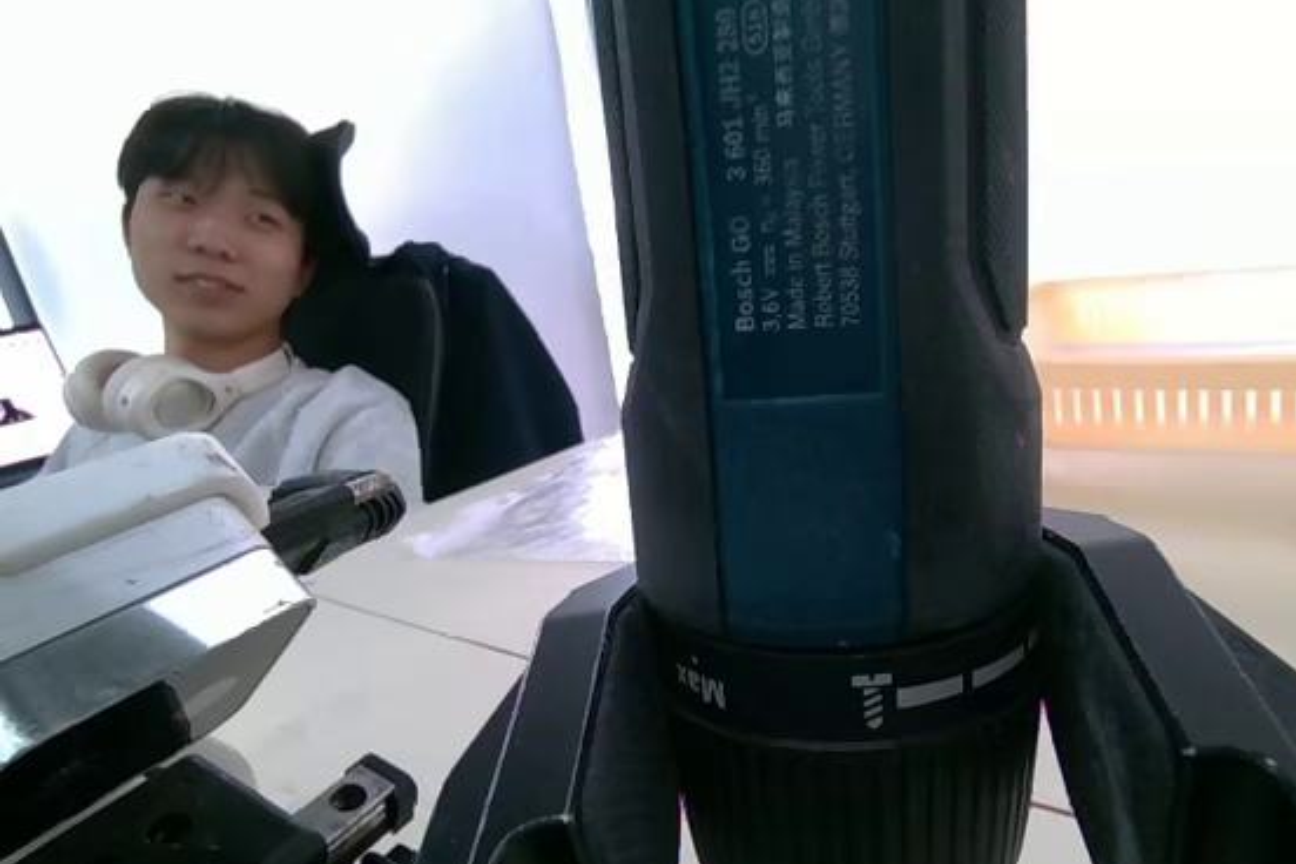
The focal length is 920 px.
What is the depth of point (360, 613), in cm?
50.3
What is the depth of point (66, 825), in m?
0.117
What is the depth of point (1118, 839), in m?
0.069
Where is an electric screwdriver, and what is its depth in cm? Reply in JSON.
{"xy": [815, 118], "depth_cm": 6.4}
